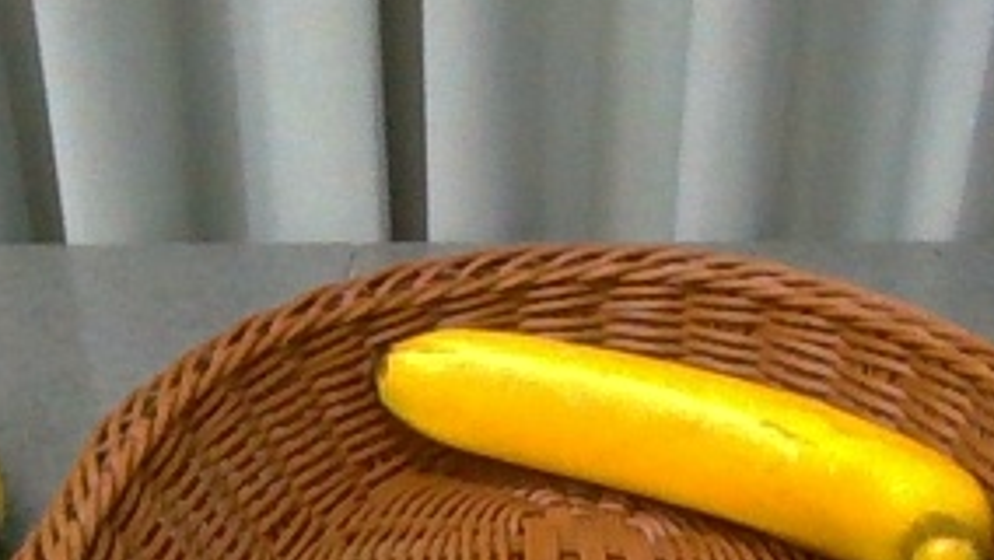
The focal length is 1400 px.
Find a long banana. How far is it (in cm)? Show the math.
Pixel: (719, 442)
Edge pixels: (391, 347), (990, 531)
Size in the image = √((990 − 391)² + (531 − 347)²) = 627 px
Physical size ≈ 17.4 cm
Distance from the camera = focal length × physical size / size in the image = 1400 × 17.4 / 627 = 38.9 cm
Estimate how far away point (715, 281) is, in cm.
42.9
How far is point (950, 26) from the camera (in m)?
0.623
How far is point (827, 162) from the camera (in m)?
0.670
